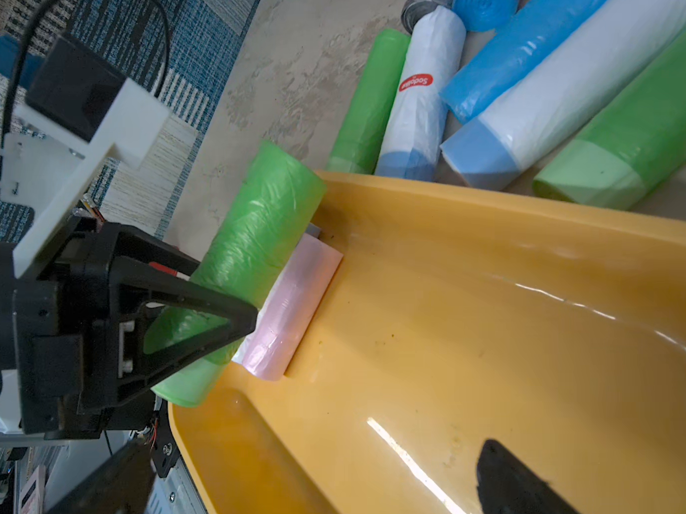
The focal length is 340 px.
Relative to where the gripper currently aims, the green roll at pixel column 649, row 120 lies 16.1 cm right and 7.6 cm up.
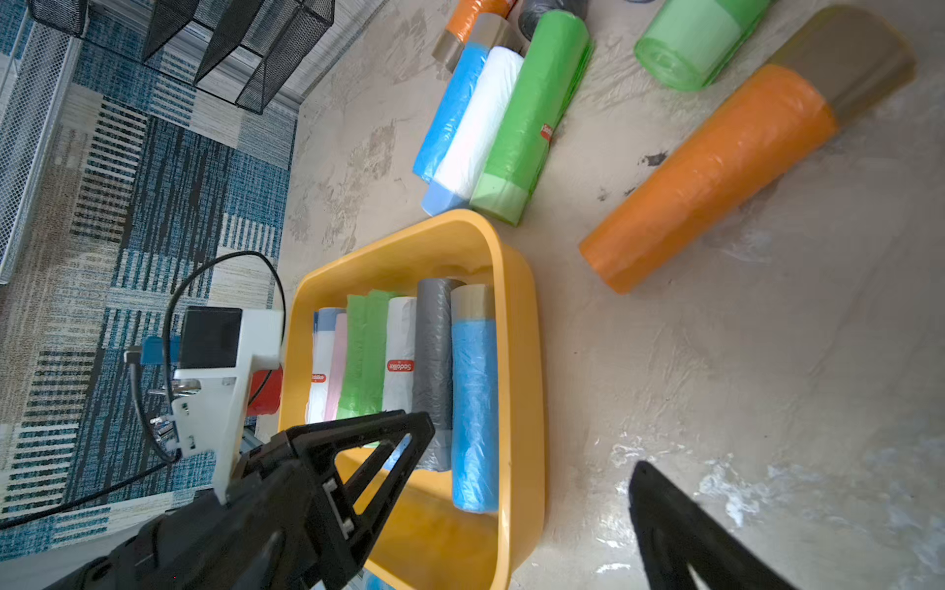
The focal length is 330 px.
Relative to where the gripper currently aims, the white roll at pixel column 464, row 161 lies 0.4 cm left and 5.3 cm up.
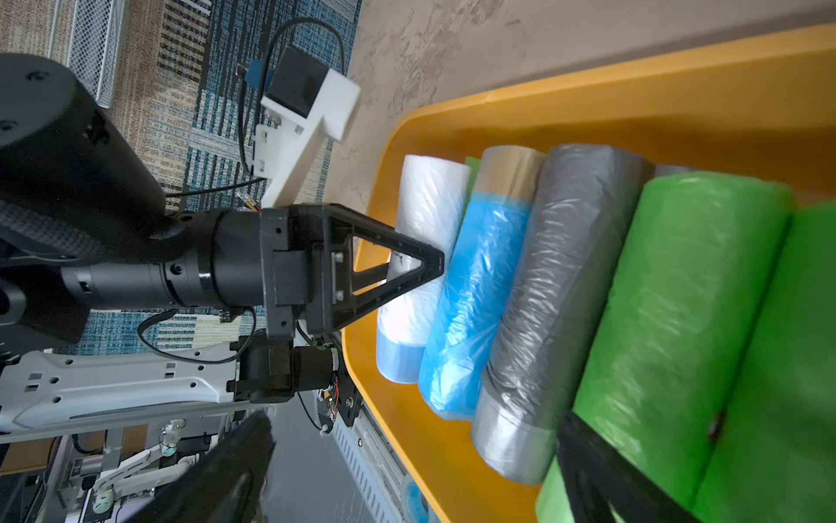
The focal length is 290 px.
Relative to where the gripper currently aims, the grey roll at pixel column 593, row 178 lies 7.7 cm right and 6.1 cm up.
